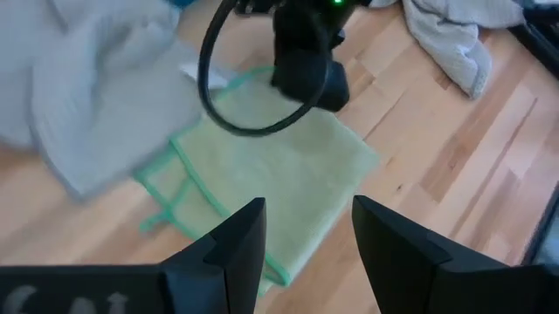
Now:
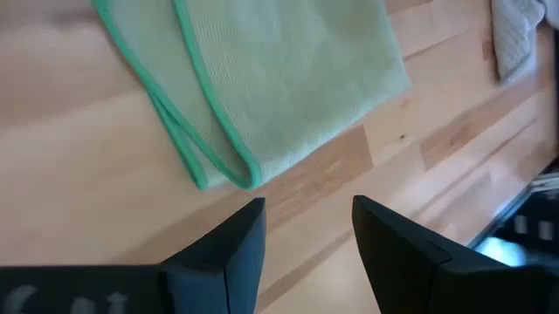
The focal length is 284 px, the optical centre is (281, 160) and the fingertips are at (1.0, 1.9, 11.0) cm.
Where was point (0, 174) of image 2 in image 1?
out of view
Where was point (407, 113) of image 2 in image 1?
[395, 167]
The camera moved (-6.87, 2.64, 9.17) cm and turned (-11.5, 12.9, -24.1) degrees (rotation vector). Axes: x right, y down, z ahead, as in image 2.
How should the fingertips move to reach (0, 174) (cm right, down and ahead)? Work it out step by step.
In image 1: out of view, so can't triangulate
Estimated depth ~ 14.5 cm
Right of the camera ~ -14.6 cm
Down from the camera ~ 0.7 cm
From the fingertips = (right, down, depth) - fingertips = (-14.6, 0.7, 14.5) - (1.0, 1.9, 11.0) = (-15.6, -1.2, 3.5) cm
If I closed now, would that point be between the fingertips? no
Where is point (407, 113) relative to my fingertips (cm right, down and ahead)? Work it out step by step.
In image 1: (395, 167)
Lens distortion: small
Without the rotation = (395, 167) rotated by (11.5, -12.9, 24.1) degrees = (327, 143)
Disparity in x = 327 - 407 = -80 px
Pixels from centre = 327 - 281 = 46 px
Depth = (focal length * move right - pixels from centre * move ahead) / disparity = (284 * (-6.87) - 46 * 9.17) / (-80) = (-1951.08 - 421.82) / (-80) = -2372.9 / (-80) = 29.7 cm
Right of the camera = (x - centre x) * depth / focal length = (407 - 281) * 29.7 / 284 = 13.2 cm
Down from the camera = (y - centre y) * depth / focal length = (113 - 160) * 29.7 / 284 = -4.9 cm
From the fingertips = (right, down, depth) - fingertips = (13.2, -4.9, 29.7) - (1.0, 1.9, 11.0) = (12.2, -6.8, 18.7) cm
If I closed now, would that point be between the fingertips? no
